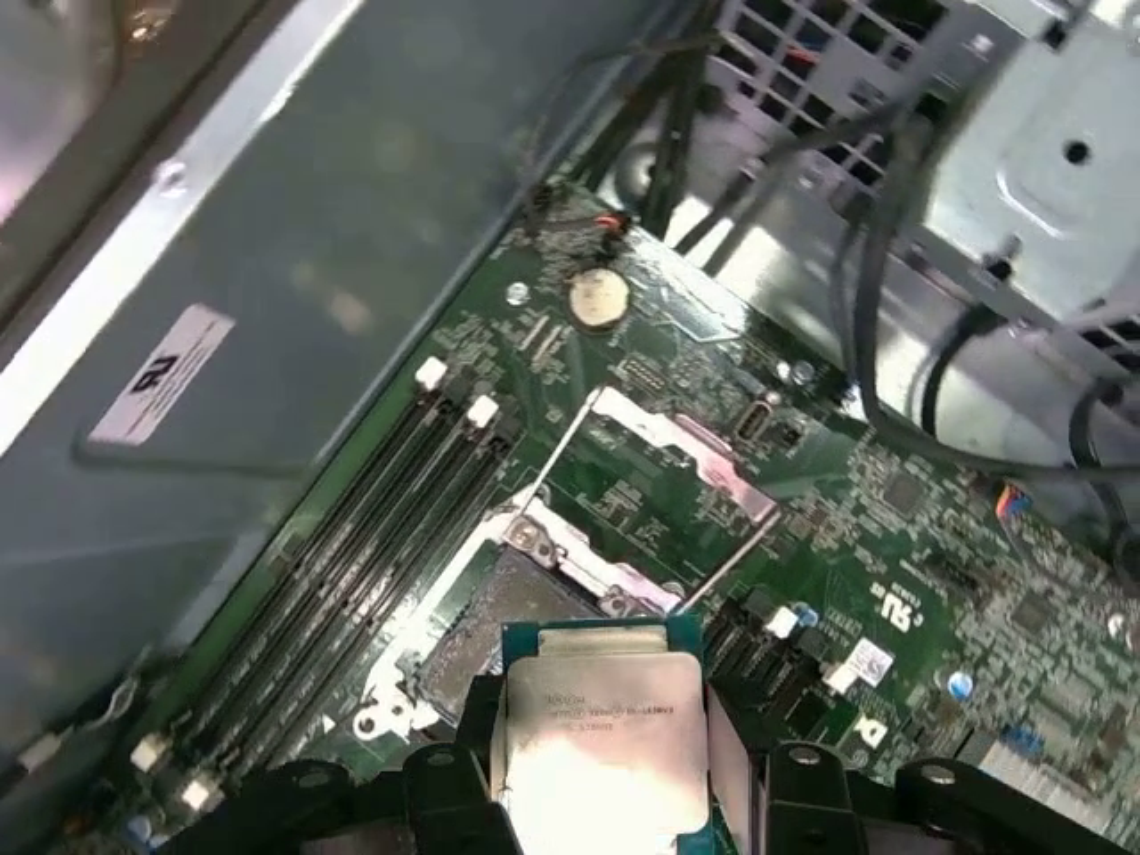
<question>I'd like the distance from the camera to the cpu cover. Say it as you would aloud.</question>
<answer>two hundred thirty-seven millimetres</answer>
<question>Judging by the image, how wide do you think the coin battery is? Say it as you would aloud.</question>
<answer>twenty-one millimetres</answer>
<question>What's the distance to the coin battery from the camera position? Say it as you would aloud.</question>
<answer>two hundred thirty-seven millimetres</answer>
